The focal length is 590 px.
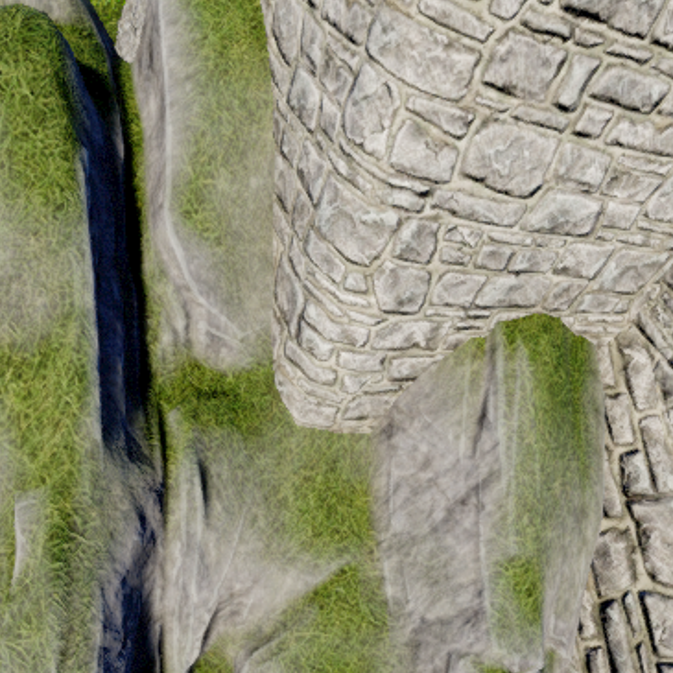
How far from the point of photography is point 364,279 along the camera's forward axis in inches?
215

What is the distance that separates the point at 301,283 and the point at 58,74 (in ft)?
9.63

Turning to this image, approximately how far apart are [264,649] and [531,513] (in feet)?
10.8

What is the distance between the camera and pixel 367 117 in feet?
15.9

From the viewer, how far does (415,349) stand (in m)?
6.17

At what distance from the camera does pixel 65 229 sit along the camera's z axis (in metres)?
5.41

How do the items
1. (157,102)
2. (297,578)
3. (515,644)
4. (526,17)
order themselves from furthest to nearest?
(157,102), (297,578), (515,644), (526,17)

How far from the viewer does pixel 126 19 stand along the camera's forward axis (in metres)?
17.3

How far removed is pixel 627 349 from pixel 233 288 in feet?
15.7

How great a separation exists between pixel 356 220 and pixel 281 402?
244cm

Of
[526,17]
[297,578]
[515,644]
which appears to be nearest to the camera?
[526,17]

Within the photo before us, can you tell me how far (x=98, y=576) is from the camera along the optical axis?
4.94 m

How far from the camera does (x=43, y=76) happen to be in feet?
18.8

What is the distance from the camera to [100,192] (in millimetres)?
6054

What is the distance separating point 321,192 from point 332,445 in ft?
9.13

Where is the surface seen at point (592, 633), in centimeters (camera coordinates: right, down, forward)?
(326, 378, 699)

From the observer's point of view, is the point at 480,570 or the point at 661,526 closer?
the point at 480,570

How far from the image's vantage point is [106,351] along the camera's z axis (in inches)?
218

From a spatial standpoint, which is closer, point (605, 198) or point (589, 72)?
point (589, 72)

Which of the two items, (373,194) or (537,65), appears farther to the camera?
(373,194)

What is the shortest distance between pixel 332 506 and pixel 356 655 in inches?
63.2

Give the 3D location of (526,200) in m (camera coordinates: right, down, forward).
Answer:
(1.71, -1.19, 5.31)

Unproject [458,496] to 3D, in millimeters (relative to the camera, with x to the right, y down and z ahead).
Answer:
(1309, 1727, 6091)
